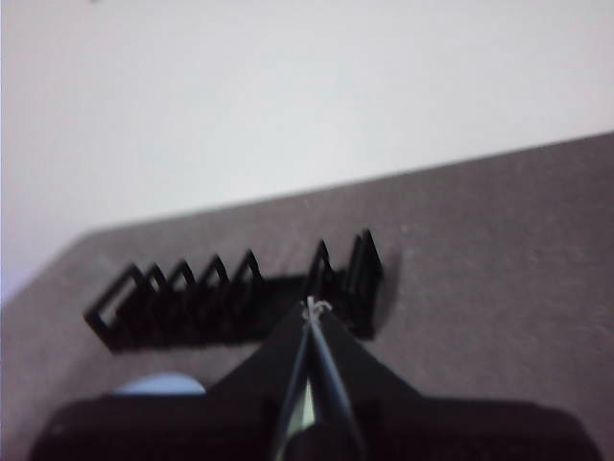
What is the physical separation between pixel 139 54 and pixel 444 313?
2.289 feet

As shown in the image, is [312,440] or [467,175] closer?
[312,440]

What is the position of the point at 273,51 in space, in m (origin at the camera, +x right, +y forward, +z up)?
(-0.070, 0.741, 0.304)

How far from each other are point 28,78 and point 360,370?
103.8 cm

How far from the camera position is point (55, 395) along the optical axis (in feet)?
1.992

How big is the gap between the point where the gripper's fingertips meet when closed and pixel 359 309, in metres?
0.363

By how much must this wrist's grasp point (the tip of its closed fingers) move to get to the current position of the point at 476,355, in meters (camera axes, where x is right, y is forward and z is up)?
(0.164, 0.307, -0.103)

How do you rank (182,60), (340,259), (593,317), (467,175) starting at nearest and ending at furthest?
(593,317)
(340,259)
(467,175)
(182,60)

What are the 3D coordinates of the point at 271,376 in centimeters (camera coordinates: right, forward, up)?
(-0.9, 8.6, -2.9)

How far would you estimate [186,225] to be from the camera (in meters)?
0.956

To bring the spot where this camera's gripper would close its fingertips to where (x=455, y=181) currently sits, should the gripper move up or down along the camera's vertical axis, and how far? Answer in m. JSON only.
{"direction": "up", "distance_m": 0.105}

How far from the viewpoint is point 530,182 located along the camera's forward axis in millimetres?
652

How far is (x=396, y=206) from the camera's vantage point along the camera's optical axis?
72.3 cm

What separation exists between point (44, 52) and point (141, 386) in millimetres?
686

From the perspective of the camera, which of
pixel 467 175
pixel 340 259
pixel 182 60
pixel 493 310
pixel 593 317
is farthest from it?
pixel 182 60

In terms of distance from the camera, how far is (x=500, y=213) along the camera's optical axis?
2.016 ft

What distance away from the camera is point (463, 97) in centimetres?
71.2

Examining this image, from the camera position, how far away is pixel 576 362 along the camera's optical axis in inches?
15.71

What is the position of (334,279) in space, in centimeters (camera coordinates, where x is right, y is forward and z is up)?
(2.7, 59.8, -6.9)

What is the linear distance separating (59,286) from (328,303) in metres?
0.649

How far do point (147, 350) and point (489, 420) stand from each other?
64.5 cm

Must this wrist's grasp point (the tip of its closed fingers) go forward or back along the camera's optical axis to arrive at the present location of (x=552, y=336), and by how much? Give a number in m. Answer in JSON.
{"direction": "forward", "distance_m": 0.296}

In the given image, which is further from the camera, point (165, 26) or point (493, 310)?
point (165, 26)

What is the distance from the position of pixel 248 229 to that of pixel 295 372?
0.759 meters

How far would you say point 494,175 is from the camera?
701 millimetres

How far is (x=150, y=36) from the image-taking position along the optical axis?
77.6 cm
